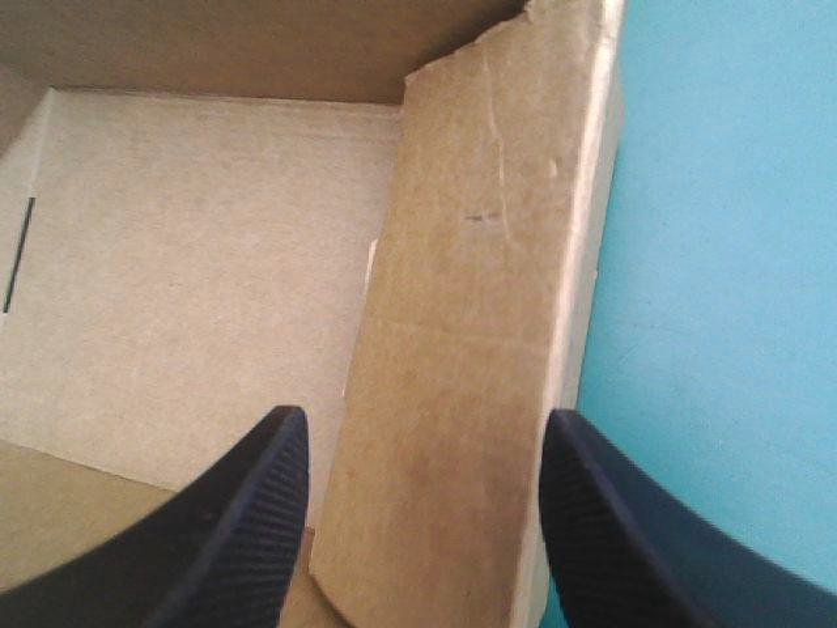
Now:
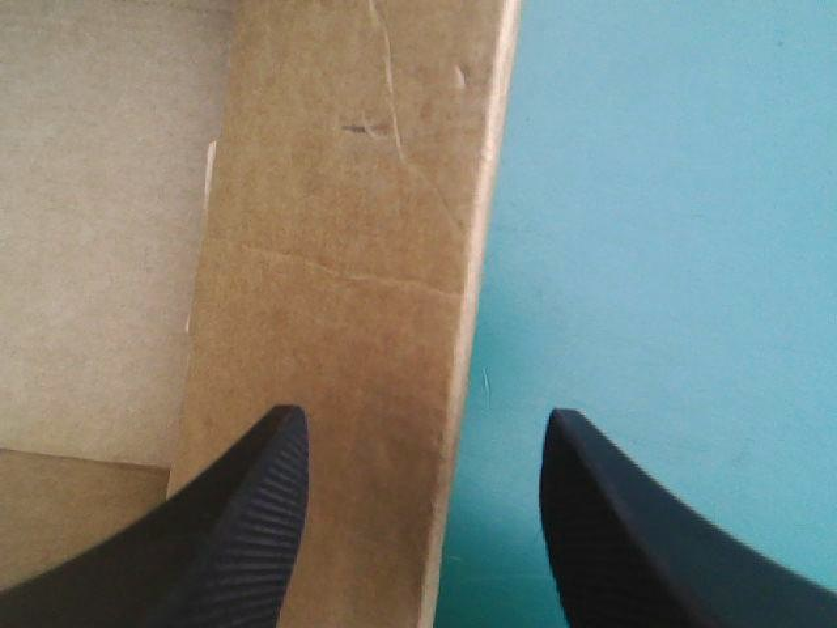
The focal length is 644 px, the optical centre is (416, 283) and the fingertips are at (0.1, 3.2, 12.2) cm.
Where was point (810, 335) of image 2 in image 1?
out of view
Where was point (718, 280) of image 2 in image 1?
out of view
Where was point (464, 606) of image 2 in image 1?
out of view
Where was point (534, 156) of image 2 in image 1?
[668, 257]
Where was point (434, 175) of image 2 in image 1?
[531, 249]
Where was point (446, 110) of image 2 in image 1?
[542, 195]
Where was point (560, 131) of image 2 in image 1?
[693, 233]
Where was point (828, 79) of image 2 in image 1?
out of view
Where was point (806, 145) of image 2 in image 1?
out of view
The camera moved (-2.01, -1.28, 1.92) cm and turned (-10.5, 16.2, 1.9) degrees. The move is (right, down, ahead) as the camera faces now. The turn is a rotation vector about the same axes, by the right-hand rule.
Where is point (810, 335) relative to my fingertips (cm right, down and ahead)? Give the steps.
Same point in image 1: out of view, so can't triangulate
Depth by eye ≈ 23.6 cm
Right of the camera ≈ 14.2 cm
Down from the camera ≈ 1.9 cm
From the fingertips = (right, down, depth) - fingertips = (14.2, 1.9, 23.6) - (0.1, 3.2, 12.2) = (14.1, -1.3, 11.4) cm
Between the fingers? no
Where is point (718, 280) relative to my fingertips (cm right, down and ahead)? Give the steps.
Same point in image 1: out of view, so can't triangulate
Depth by eye ≈ 23.5 cm
Right of the camera = (x - centre x) * depth / focal length = (718 - 416) * 23.5 / 644 = 11.0 cm
Down from the camera = (y - centre y) * depth / focal length = (280 - 283) * 23.5 / 644 = -0.1 cm
From the fingertips = (right, down, depth) - fingertips = (11.0, -0.1, 23.5) - (0.1, 3.2, 12.2) = (10.9, -3.3, 11.3) cm
Between the fingers? no
